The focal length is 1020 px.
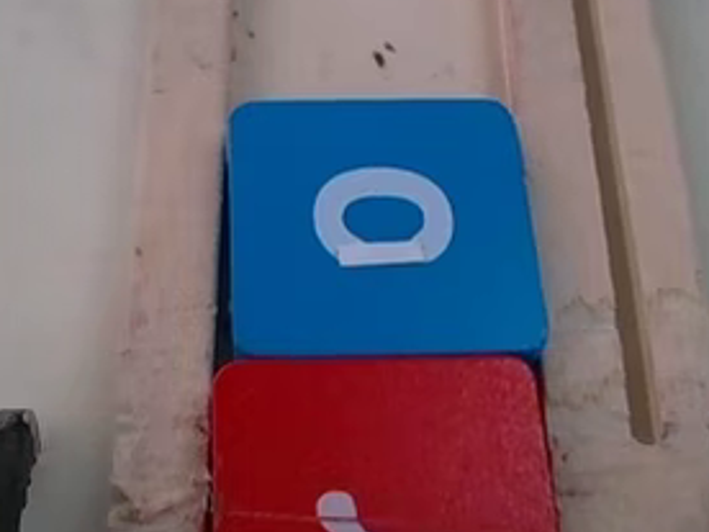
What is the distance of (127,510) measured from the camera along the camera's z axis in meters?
0.089

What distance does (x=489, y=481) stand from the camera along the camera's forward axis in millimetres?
88

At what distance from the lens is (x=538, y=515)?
0.285 feet

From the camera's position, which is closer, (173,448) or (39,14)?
(173,448)

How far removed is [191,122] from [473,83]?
3.2 centimetres

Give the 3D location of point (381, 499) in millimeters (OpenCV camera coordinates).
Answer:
(2, 20, 86)

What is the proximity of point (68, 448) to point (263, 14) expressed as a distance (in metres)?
0.058

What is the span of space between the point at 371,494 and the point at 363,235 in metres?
0.026

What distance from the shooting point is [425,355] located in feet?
0.308

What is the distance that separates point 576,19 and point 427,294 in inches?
1.74

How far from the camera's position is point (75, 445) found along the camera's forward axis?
0.311 feet

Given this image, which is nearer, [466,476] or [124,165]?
[466,476]

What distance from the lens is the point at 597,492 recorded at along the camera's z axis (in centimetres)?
9.4

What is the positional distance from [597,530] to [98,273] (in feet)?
0.181

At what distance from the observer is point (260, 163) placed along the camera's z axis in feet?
0.341

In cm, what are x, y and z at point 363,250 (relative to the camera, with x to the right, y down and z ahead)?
(0.1, -0.1, 9.9)

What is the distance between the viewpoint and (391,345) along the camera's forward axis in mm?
94

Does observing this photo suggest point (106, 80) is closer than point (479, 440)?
No

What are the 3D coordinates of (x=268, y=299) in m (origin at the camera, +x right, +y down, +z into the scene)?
(-0.008, 0.003, 0.096)

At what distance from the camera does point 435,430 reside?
0.090 m
